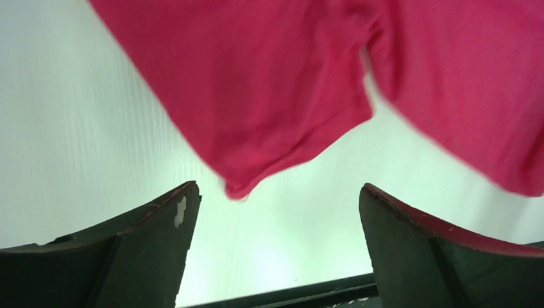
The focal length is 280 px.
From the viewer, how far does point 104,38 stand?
0.173 metres

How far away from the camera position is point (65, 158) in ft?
0.625

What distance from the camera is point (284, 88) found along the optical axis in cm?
21.7

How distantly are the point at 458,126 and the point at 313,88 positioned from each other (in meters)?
0.178

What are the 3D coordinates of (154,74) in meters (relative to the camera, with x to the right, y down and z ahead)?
(-0.083, -0.054, 0.187)

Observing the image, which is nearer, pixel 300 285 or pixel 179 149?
pixel 179 149

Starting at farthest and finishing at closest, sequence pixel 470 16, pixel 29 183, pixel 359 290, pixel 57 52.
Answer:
pixel 359 290 > pixel 470 16 > pixel 29 183 > pixel 57 52

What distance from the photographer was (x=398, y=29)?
0.227 metres

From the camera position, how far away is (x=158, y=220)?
0.100 m

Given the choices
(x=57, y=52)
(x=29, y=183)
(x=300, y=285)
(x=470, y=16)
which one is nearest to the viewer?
(x=57, y=52)

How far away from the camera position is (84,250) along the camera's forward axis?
0.206ft

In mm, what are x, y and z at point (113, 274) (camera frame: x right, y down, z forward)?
(-43, 32, 73)

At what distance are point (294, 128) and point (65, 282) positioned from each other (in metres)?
0.189

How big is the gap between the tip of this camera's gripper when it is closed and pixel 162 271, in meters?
0.067

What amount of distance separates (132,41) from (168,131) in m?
0.064

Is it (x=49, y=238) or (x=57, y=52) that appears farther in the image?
(x=49, y=238)

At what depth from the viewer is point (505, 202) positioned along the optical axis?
1.212 ft

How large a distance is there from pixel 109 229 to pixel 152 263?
0.067ft

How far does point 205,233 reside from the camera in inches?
9.67

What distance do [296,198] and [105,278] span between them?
20.2cm

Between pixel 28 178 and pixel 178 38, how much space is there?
140 mm

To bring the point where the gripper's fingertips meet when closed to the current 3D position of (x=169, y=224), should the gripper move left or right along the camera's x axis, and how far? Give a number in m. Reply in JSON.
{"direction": "left", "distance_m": 0.042}

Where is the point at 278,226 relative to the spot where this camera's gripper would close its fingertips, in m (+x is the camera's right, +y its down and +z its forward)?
(0.002, 0.050, 0.119)

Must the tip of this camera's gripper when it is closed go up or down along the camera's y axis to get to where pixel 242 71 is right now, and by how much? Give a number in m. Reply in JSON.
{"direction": "up", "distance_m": 0.080}

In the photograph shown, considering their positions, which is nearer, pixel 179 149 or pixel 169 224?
pixel 169 224

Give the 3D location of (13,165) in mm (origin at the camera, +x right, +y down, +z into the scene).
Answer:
(-176, 8, 183)

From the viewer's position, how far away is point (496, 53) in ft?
0.890
